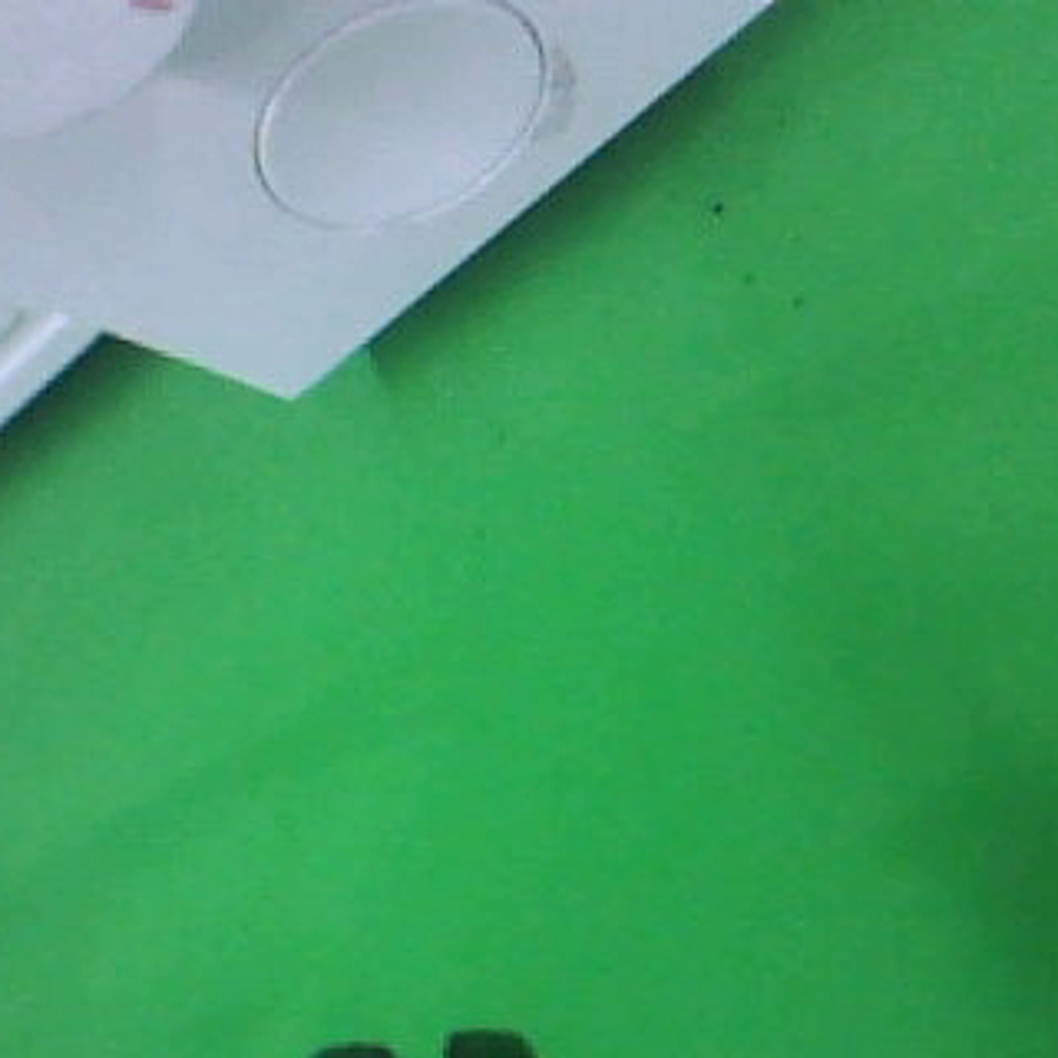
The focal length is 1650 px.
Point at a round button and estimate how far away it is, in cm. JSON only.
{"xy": [398, 107], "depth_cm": 18.0}
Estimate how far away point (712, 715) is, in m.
0.206
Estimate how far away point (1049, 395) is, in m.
0.188
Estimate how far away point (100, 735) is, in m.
0.271
